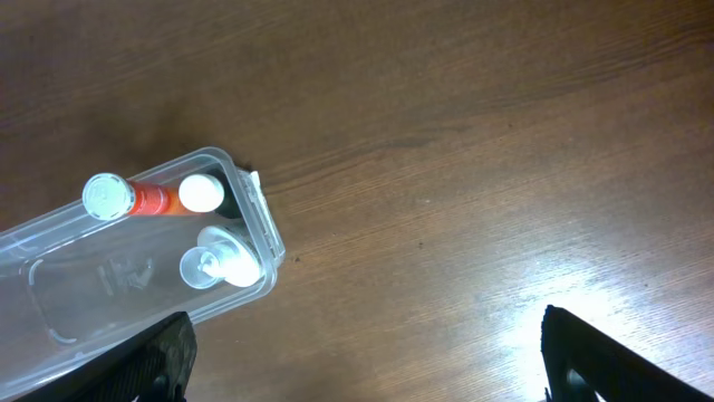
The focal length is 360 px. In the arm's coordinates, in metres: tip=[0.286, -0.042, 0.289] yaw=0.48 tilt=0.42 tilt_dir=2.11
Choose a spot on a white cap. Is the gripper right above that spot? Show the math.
White cap: pixel (202, 191)
Spot straight below the gripper: (362, 230)
Offset right in the picture ≈ -0.124 m
Offset up in the picture ≈ 0.039 m
Picture right, in the arm's axes = (cos(yaw), sin(yaw)) = (cos(0.48), sin(0.48)) = (0.887, 0.462)
Picture up, in the arm's axes = (-sin(yaw), cos(yaw)) = (-0.462, 0.887)
Move = offset right × picture right + offset up × picture up = -0.124 × (0.887, 0.462) + 0.039 × (-0.462, 0.887) = (-0.128, -0.023) m
Goal = tip + move = (0.286, -0.042) + (-0.128, -0.023) = (0.158, -0.065) m
Distance to move = √((-0.128)² + (-0.023)²) = 0.130 m
Lined up (within 0.02 m)? 0.130 ≥ 0.02, so no
